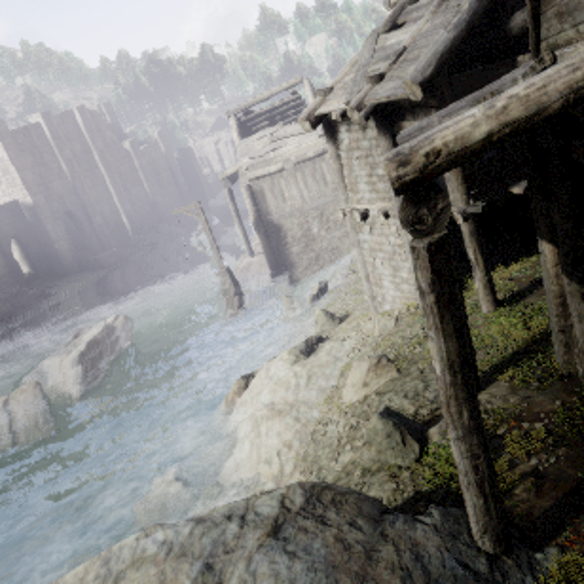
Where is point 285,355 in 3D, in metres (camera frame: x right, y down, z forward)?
(-0.06, 1.84, 17.84)

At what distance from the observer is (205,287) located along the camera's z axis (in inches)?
1613

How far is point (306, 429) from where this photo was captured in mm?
14374

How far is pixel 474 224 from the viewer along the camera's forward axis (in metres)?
14.1

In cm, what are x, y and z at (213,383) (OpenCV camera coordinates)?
(-262, 332, 2278)

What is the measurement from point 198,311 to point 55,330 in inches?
427

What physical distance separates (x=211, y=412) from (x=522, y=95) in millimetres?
16547

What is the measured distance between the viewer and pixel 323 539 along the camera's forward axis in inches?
276

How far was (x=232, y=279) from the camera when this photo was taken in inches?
1292

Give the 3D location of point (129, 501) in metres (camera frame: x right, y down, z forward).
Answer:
(-4.08, 5.54, 17.10)

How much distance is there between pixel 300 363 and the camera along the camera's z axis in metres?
17.7

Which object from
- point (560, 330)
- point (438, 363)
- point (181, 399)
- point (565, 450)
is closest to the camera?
point (438, 363)

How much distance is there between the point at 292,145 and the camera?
107ft

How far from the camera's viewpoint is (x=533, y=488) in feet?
26.9

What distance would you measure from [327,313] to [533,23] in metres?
14.1

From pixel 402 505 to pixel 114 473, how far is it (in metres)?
12.3

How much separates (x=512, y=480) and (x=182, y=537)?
4.56m

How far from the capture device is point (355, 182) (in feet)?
57.5

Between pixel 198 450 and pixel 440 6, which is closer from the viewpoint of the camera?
pixel 440 6

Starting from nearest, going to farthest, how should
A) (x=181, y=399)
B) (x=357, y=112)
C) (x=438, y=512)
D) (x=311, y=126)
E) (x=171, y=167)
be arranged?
(x=438, y=512)
(x=357, y=112)
(x=311, y=126)
(x=181, y=399)
(x=171, y=167)

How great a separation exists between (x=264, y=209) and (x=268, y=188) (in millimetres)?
1145

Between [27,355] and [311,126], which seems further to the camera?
[27,355]

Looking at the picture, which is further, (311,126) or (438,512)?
(311,126)
